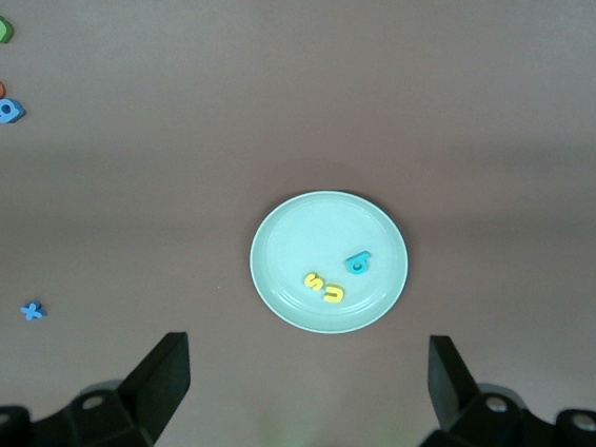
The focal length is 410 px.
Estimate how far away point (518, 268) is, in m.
0.529
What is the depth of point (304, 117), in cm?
48.1
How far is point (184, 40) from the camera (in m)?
0.460
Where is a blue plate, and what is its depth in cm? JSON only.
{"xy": [321, 291], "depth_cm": 54.3}
